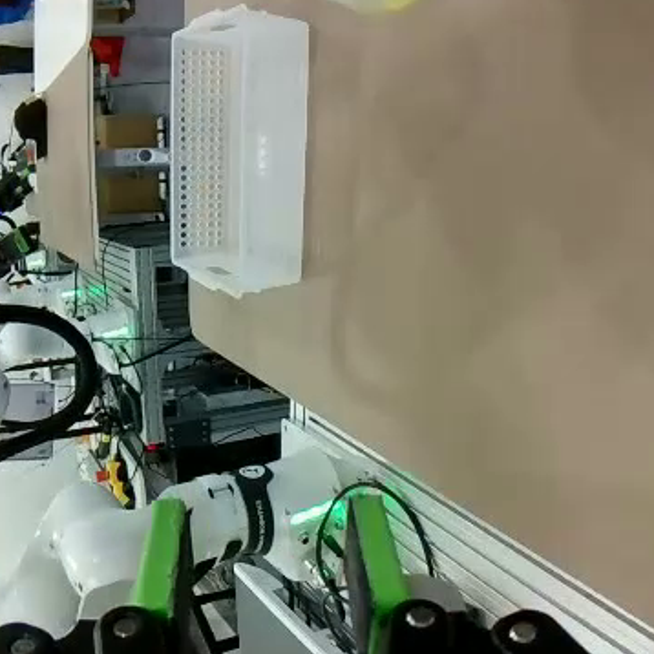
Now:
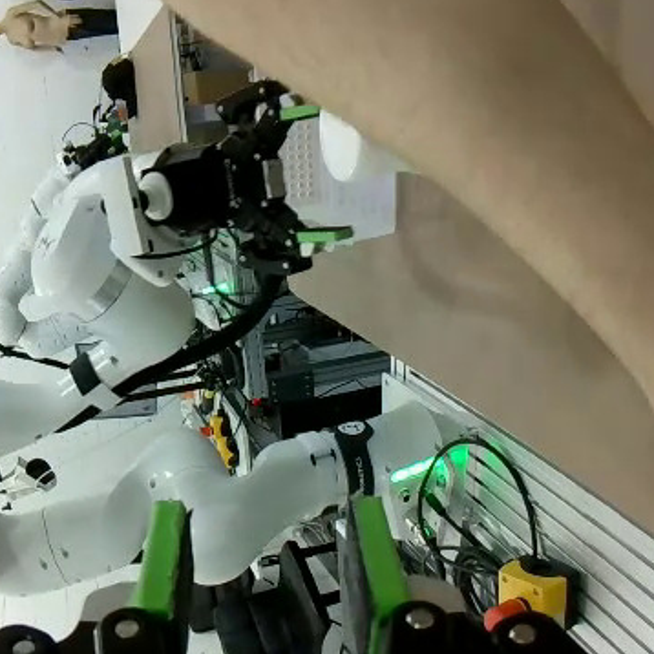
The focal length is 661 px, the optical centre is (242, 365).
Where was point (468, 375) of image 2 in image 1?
[368, 419]
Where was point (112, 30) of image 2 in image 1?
[27, 68]
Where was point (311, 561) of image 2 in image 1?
[206, 608]
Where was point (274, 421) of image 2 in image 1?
[170, 467]
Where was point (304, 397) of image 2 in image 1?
[200, 443]
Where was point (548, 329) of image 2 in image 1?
[447, 376]
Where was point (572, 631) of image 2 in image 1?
out of view
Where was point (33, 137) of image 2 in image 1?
out of view
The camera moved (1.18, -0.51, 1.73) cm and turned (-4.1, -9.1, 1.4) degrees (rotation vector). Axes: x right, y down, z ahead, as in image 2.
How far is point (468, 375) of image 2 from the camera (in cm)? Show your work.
Match in image 1: (368, 419)
Lens distortion: too large to triangulate
Depth ≈ 56.0 cm
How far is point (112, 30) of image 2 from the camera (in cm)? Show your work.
Match in image 1: (27, 68)
Lens distortion: too large to triangulate
Depth ≈ 367.5 cm
